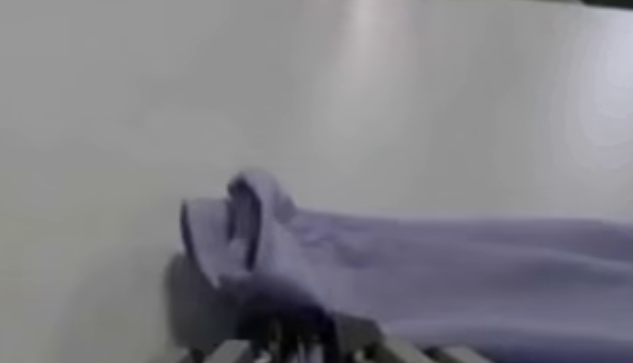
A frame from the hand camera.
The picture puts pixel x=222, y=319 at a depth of 252 mm.
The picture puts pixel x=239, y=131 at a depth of 316 mm.
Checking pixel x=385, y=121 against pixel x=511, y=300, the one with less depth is pixel x=511, y=300.
